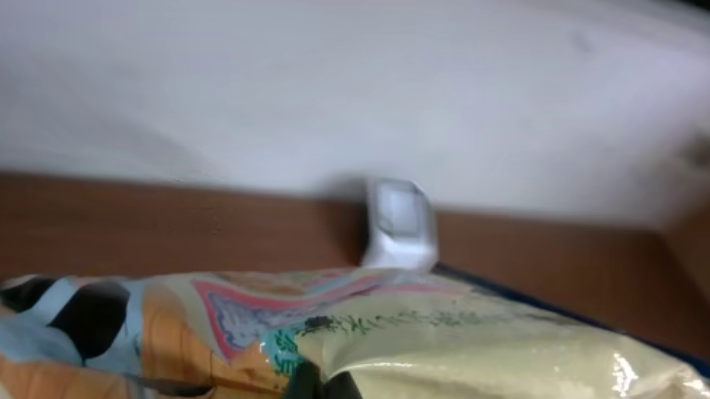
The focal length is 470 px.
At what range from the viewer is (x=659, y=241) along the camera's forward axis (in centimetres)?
105.6

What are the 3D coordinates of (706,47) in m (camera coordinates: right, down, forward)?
(0.487, -0.211, 0.692)

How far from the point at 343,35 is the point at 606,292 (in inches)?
26.31

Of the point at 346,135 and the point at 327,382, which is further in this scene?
the point at 346,135

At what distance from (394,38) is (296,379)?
51.9 centimetres

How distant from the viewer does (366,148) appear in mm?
684

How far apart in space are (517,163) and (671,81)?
24.0 centimetres

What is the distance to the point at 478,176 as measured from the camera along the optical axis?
2.636 feet

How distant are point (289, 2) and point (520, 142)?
1.446ft

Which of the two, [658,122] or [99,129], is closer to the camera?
[99,129]

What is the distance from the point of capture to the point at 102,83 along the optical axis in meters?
0.500

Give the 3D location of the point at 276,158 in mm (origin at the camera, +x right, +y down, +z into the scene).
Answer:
(-110, -56, 656)

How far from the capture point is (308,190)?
2.383 ft

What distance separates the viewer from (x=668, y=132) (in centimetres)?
83.3

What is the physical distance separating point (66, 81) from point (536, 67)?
568 millimetres

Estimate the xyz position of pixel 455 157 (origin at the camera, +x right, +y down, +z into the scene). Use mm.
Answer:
(154, -65, 747)

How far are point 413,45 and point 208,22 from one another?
9.20 inches

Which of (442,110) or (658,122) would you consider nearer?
(442,110)

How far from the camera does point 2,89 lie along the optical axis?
0.475 meters

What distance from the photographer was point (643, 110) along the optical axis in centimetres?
77.0

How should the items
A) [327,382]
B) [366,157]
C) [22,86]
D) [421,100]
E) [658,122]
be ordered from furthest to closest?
[658,122]
[366,157]
[421,100]
[22,86]
[327,382]

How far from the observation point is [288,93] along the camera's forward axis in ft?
1.883

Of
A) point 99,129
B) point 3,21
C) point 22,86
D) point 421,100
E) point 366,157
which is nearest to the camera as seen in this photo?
point 3,21
